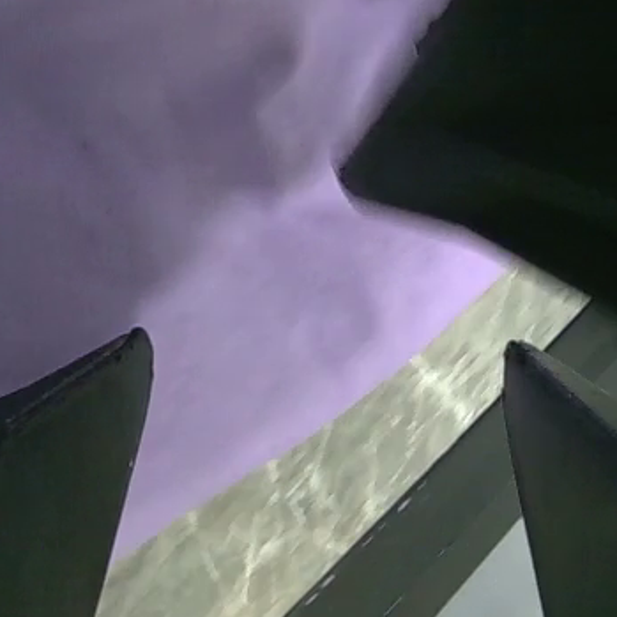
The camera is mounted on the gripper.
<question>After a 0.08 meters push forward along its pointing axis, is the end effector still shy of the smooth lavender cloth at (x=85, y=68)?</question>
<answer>No.</answer>
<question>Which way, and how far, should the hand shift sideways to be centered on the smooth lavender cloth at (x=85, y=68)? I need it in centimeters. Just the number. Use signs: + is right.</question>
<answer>-5.1</answer>
